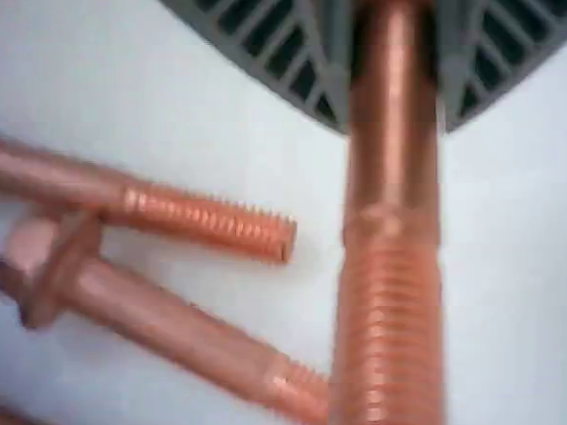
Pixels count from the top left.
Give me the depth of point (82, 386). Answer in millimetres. Approximately 215mm.
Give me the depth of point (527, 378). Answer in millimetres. Approximately 215mm.
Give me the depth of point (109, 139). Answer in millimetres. Approximately 162mm.
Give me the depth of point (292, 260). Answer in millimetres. Approximately 186mm.
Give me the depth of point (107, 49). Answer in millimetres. Approximately 148mm.
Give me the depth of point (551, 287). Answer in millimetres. Approximately 191mm.
